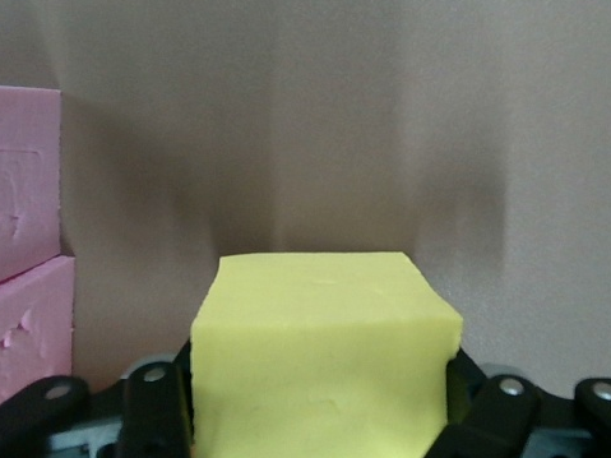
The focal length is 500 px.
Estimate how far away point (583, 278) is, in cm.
17.4
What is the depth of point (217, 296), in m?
0.12
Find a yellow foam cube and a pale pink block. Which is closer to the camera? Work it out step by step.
Yellow foam cube: pixel (322, 352), depth ≈ 11.3 cm
Pale pink block: pixel (1, 129), depth ≈ 14.5 cm
Depths: 11.3 < 14.5
Answer: yellow foam cube
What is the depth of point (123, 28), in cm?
16.8
